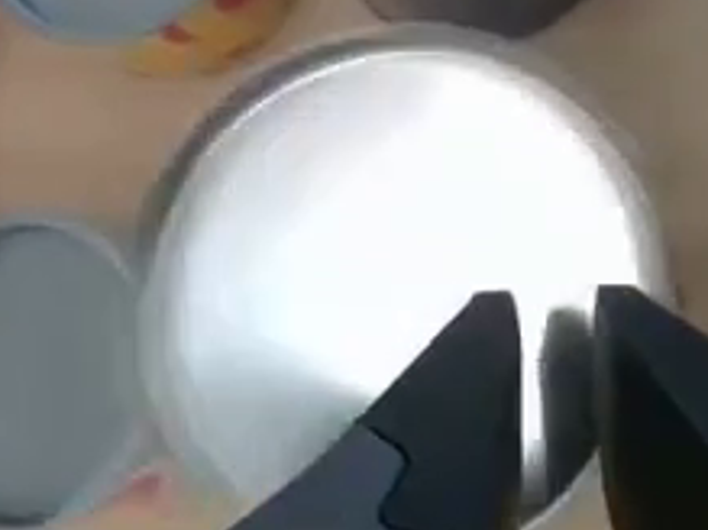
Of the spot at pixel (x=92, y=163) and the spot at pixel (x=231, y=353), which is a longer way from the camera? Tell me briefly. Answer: I think the spot at pixel (x=92, y=163).
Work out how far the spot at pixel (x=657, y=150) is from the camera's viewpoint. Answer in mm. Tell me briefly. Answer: About 205 mm from the camera.
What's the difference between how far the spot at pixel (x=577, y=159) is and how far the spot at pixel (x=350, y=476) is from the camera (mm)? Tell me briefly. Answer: Something like 41 mm.
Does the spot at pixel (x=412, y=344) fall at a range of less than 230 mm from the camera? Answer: yes
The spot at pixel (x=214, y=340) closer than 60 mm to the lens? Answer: no
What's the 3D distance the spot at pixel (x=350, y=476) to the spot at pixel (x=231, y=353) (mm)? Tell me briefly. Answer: My estimate is 52 mm.
